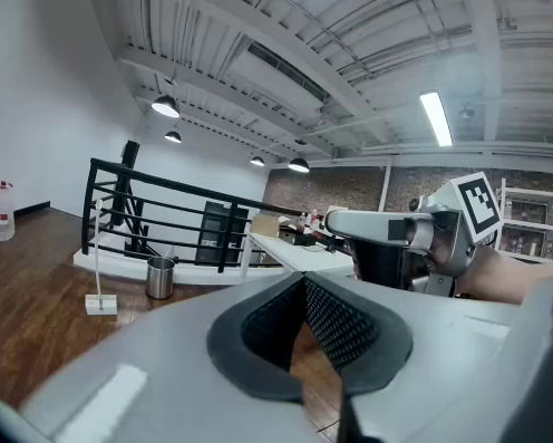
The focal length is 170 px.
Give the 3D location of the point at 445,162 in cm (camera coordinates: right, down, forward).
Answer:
(317.7, -100.1, 211.8)

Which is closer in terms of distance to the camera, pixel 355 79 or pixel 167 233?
pixel 355 79

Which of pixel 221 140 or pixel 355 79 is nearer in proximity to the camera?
pixel 355 79

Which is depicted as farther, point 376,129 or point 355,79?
point 376,129

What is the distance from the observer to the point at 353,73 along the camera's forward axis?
160.9 centimetres

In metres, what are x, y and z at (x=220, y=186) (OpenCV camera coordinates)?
(-2.379, -1.397, 6.891)

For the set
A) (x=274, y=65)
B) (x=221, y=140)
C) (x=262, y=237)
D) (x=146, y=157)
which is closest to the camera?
(x=262, y=237)

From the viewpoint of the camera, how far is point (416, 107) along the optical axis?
1.73m

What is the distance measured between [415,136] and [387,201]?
1.55 meters

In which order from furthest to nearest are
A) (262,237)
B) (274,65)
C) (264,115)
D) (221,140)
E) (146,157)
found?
(221,140)
(146,157)
(264,115)
(274,65)
(262,237)

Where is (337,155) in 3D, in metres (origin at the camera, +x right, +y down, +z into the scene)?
(1.811, -1.959, 4.566)

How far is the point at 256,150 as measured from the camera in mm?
6853

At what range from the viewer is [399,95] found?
166.5 cm

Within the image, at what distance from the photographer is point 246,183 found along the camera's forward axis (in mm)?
7430

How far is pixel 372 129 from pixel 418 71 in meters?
1.37

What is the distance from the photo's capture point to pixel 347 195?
4142mm

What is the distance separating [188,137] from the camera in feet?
18.69

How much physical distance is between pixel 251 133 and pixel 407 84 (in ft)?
15.43

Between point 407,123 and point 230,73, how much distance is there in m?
3.23

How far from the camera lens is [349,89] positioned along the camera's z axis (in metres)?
1.86

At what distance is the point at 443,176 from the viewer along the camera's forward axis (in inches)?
85.95

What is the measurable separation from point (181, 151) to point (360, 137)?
6181 mm

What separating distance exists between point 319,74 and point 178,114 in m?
2.41
